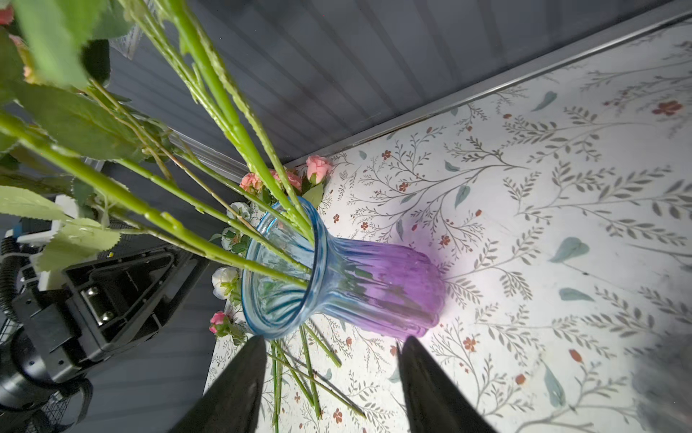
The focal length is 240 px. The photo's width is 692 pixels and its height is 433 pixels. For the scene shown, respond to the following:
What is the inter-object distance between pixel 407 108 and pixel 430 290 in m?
0.320

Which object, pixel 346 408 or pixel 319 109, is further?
pixel 319 109

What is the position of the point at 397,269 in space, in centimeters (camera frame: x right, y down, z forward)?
(6.3, 5.4, 23.8)

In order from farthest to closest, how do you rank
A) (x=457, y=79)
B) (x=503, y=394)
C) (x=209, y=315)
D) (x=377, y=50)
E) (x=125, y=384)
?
(x=209, y=315) > (x=125, y=384) > (x=457, y=79) > (x=377, y=50) > (x=503, y=394)

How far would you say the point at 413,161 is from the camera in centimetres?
39.0

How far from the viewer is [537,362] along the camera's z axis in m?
0.227

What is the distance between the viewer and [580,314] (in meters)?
0.218

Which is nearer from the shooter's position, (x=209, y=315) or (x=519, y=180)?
(x=519, y=180)

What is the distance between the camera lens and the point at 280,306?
18.6 centimetres

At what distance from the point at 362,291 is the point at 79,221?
21.9cm

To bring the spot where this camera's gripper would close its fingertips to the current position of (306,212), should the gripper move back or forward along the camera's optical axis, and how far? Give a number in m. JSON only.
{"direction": "forward", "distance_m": 0.073}

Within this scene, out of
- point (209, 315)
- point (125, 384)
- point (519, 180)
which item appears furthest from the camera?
point (209, 315)

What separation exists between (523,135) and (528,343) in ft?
0.712

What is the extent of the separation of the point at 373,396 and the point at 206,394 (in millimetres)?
327

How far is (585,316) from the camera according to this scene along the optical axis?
8.48 inches

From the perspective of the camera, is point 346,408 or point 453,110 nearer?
point 346,408

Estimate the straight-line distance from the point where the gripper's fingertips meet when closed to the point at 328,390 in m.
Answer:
0.341

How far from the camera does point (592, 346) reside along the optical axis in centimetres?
20.7

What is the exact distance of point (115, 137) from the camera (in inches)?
5.64

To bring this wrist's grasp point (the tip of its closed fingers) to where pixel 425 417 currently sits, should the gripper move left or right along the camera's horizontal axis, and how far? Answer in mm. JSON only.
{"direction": "right", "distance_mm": 29}

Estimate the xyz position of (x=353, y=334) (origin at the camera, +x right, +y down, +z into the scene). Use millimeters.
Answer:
(31, 178, 372)

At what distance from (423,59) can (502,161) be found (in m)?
0.179

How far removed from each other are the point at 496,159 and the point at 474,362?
224 mm

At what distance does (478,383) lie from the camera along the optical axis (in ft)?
0.826

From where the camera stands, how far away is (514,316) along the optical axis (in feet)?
0.815

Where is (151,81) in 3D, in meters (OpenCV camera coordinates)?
(-0.367, -0.246, 0.492)

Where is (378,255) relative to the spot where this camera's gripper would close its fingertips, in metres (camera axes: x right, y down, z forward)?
(0.044, -0.011, 0.137)
